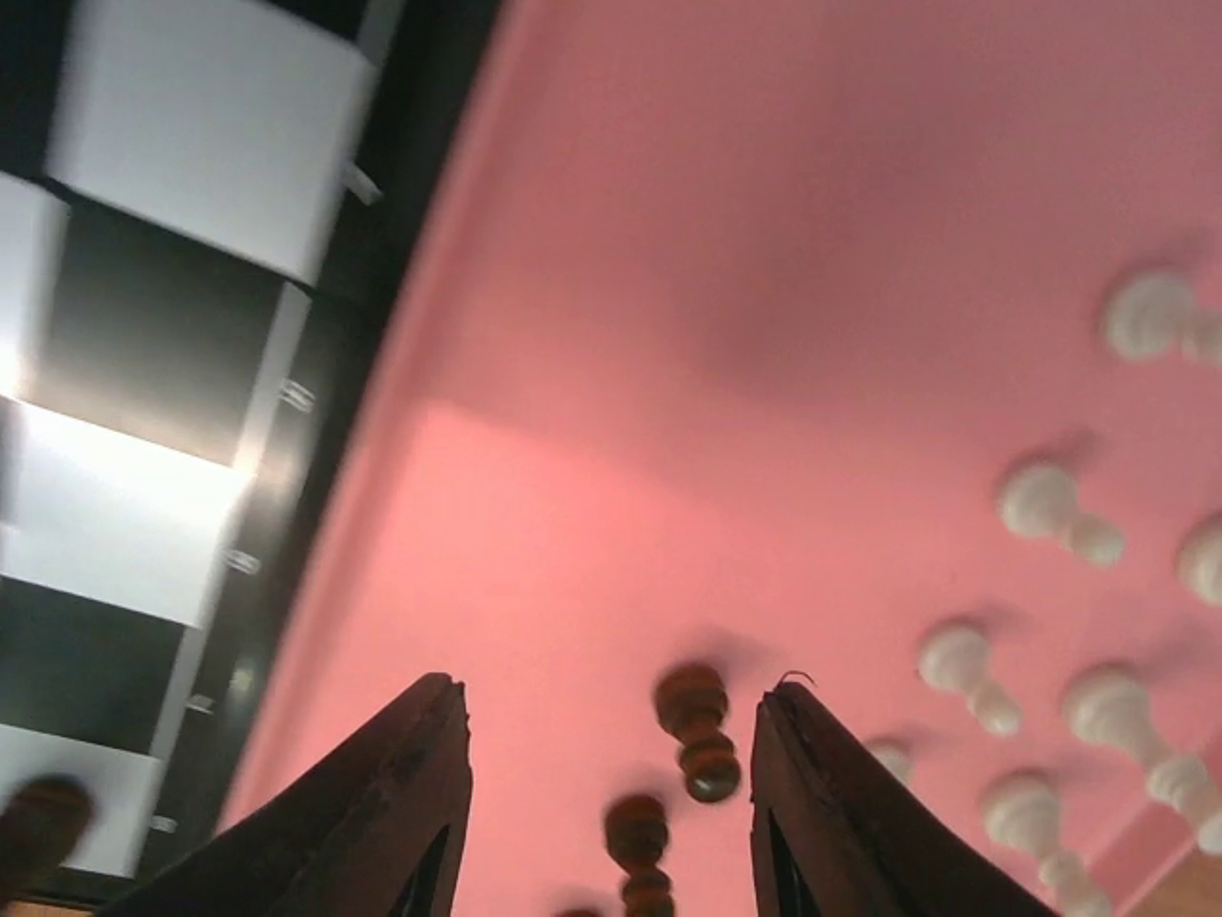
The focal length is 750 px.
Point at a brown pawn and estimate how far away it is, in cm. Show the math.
Location: (690, 698)
Edge pixels: (681, 665), (715, 802)
Size in the image = sqrt((715 - 681)^2 + (802 - 665)^2) = 141 px
Real size ≈ 2.9 cm
Distance = focal length * real size / size in the image = 750 * 2.9 / 141 = 15.4 cm
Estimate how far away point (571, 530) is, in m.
0.14
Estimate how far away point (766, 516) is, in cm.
14.8
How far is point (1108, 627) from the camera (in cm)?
17.0
